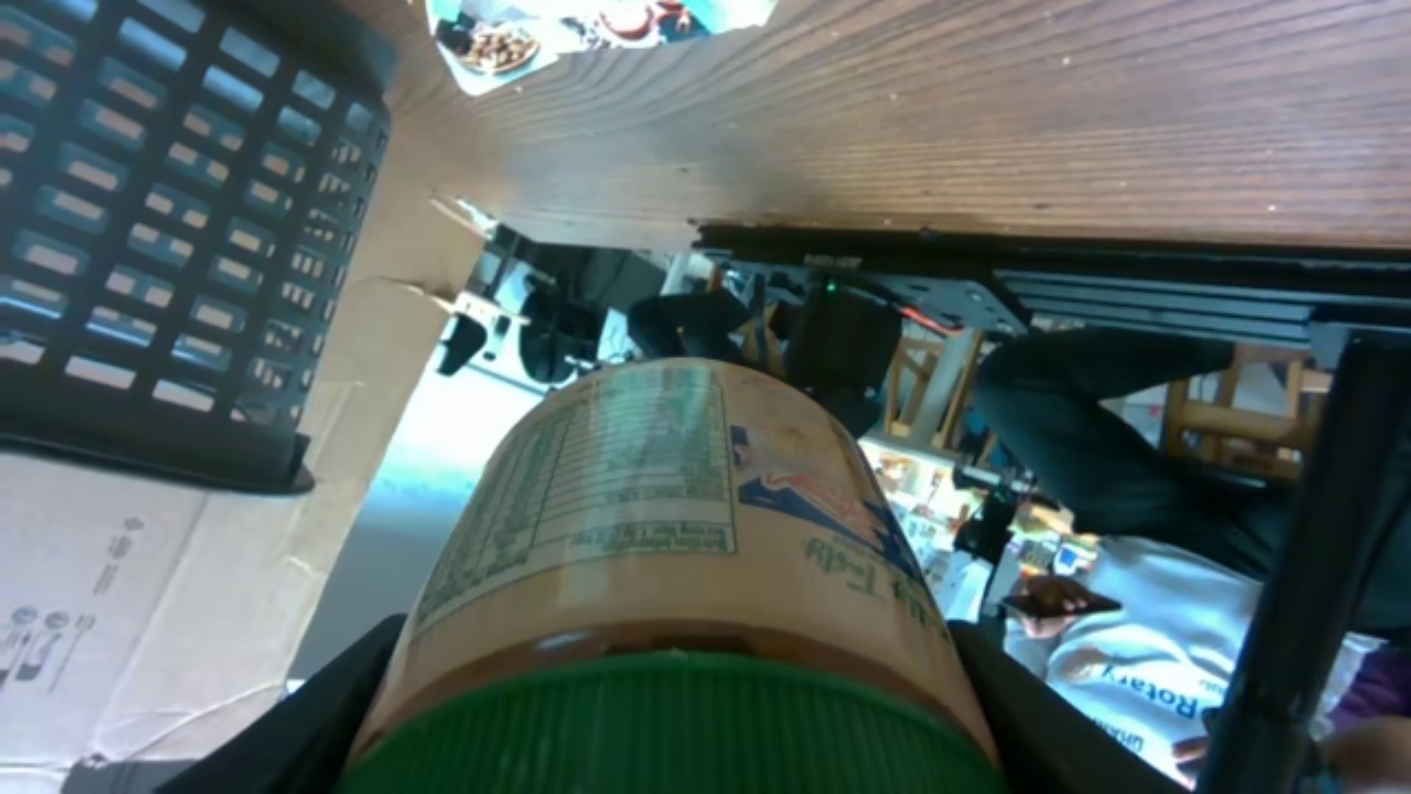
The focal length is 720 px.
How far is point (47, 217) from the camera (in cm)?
33.5
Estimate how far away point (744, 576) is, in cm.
7.0
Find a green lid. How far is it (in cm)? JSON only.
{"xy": [673, 720], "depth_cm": 5.8}
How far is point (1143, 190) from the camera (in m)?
0.273
